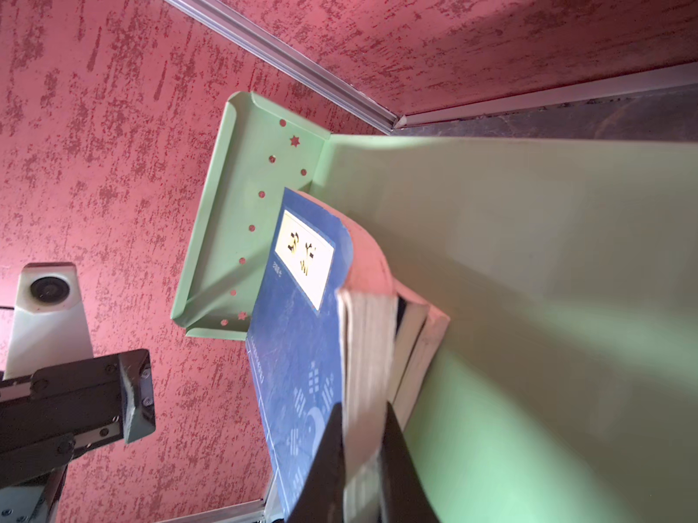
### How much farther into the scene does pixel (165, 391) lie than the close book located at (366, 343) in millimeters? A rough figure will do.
563

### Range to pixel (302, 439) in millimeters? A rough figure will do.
137

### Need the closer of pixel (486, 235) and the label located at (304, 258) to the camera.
pixel (486, 235)

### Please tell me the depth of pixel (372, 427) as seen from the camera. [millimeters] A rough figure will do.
76

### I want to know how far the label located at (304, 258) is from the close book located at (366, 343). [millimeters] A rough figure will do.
102

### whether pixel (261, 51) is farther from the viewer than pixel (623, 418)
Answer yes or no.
yes

